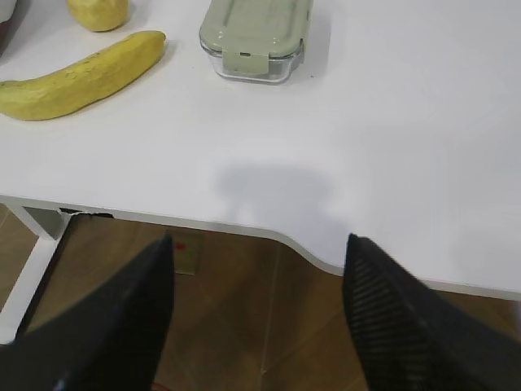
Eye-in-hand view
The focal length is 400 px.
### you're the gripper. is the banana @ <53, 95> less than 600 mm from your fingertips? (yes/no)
yes

